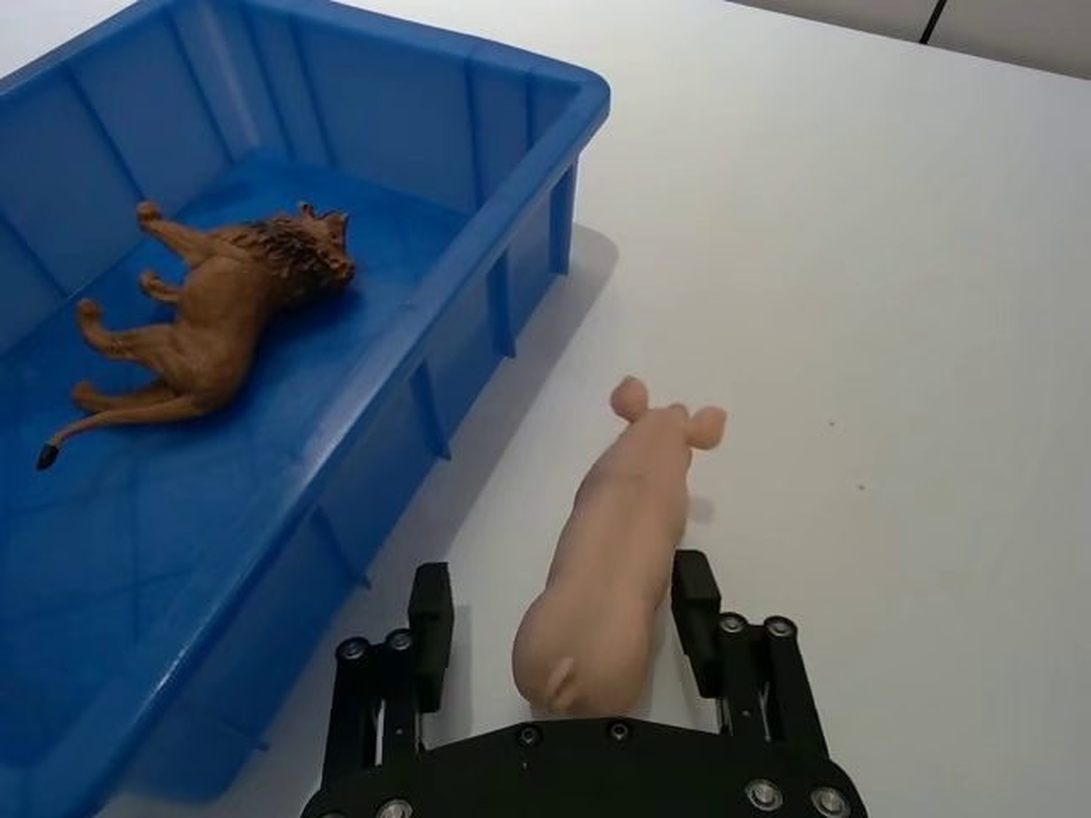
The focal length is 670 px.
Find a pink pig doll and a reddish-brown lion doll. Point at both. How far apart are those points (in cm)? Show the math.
Pink pig doll: at (617, 537), depth ≈ 15.8 cm
Reddish-brown lion doll: at (212, 314), depth ≈ 22.0 cm
Offset in the image plane ≈ 14.1 cm
Depth offset = 22.0 - 15.8 = 6.2 cm
Total distance = √(offset in the image plane² + depth offset²) = √(14.1² + 6.2²) = 15.4 cm
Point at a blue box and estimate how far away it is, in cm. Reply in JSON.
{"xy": [495, 290], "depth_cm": 21.3}
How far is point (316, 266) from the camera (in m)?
0.24
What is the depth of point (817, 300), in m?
0.27
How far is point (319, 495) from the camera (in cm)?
14.1
